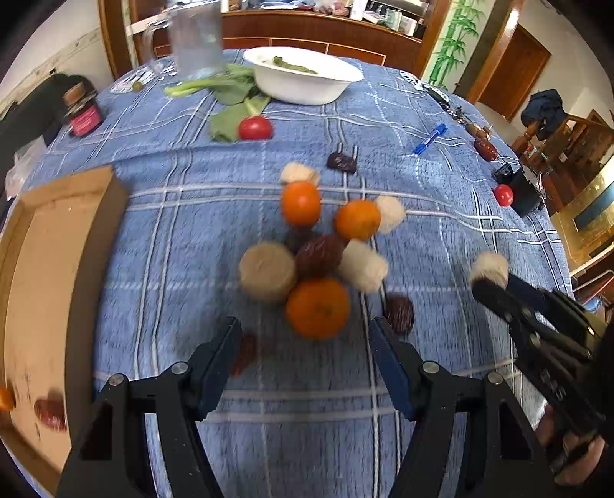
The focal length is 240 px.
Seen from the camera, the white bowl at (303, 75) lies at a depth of 7 inches.
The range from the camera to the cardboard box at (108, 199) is 5 inches.
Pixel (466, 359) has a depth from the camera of 6 inches.
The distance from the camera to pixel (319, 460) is 4 inches.
